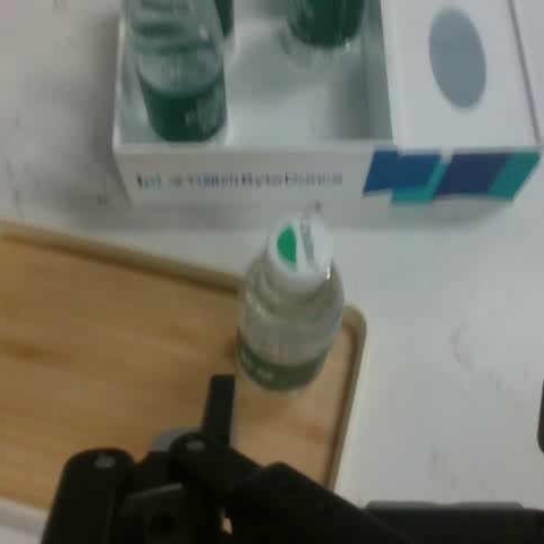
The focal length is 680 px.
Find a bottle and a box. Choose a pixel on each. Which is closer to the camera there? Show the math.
Bottle: at (291, 312), depth ≈ 36.3 cm
Box: at (451, 113), depth ≈ 47.0 cm
Depths: 36.3 < 47.0
Answer: bottle
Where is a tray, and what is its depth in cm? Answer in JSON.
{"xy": [56, 353], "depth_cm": 47.1}
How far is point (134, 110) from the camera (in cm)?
49.9
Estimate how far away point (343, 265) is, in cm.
50.1
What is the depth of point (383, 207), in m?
0.515
